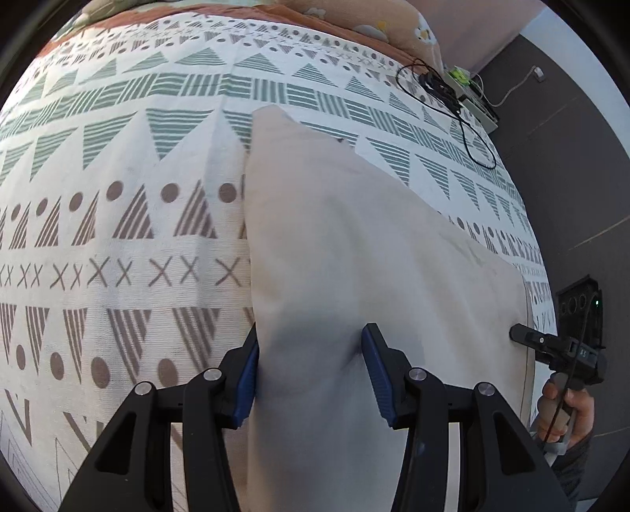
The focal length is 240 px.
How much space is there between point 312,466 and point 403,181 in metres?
0.270

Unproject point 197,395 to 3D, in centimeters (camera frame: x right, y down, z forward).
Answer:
(-3.7, 4.1, 6.4)

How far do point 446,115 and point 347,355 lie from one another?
54.9cm

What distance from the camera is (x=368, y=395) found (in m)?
0.117

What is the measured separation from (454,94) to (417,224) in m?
0.569

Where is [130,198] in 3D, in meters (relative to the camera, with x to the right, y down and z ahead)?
(-0.126, -0.047, 0.128)

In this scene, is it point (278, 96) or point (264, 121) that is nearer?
point (264, 121)

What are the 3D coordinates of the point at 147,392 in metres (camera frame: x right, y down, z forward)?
(-0.057, 0.043, 0.061)

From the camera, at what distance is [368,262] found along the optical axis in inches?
5.59

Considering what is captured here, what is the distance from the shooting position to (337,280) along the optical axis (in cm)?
12.3

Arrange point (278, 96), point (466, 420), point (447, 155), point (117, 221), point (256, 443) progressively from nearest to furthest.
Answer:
point (466, 420)
point (256, 443)
point (117, 221)
point (278, 96)
point (447, 155)

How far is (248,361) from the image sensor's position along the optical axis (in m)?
0.086

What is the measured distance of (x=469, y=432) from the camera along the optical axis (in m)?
0.051

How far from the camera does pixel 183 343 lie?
0.384 ft

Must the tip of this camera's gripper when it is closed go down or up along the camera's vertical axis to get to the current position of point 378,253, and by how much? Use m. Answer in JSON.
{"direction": "up", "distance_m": 0.043}

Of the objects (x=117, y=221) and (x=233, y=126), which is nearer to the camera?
(x=117, y=221)

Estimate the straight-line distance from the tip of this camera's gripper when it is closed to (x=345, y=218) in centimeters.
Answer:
6.8

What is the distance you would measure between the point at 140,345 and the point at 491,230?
0.440 metres

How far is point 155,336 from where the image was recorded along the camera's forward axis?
0.112 meters

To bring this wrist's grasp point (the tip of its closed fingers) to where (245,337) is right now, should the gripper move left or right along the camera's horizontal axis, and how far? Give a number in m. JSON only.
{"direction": "left", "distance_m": 0.039}

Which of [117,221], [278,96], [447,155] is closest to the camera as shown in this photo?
[117,221]

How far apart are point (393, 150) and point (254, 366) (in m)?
0.283

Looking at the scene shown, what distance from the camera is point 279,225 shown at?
127 mm

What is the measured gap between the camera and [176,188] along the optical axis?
14.6cm

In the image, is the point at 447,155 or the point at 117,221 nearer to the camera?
the point at 117,221

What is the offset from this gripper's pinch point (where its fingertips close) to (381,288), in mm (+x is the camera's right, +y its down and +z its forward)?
(41, -21, 11)

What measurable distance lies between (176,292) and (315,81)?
0.316 meters
